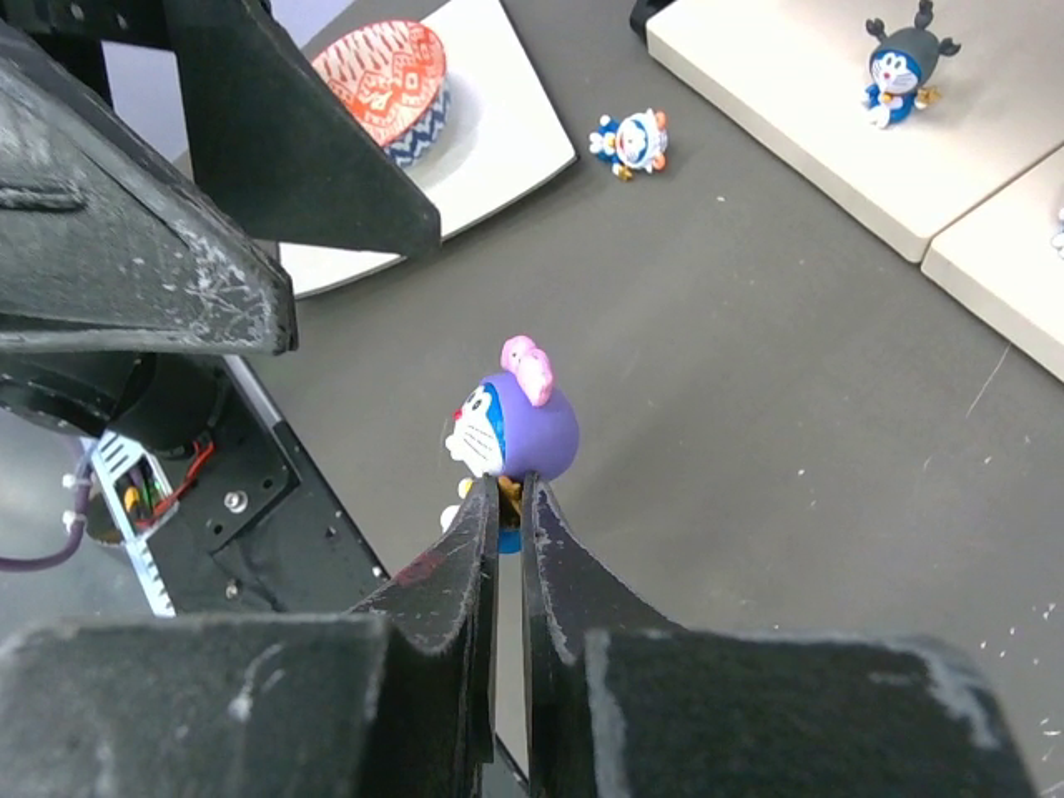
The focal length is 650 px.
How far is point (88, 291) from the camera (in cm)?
10.3
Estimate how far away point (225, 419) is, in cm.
42.0
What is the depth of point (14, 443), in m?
0.487
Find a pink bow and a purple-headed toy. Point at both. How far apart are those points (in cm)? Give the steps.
Pink bow: at (526, 361), depth ≈ 14.5 cm
Purple-headed toy: at (516, 424), depth ≈ 14.1 cm
Offset in the image plane ≈ 1.4 cm
Depth offset = 14.5 − 14.1 = 0.4 cm
Distance = √(offset in the image plane² + depth offset²) = √(1.4² + 0.4²) = 1.5 cm
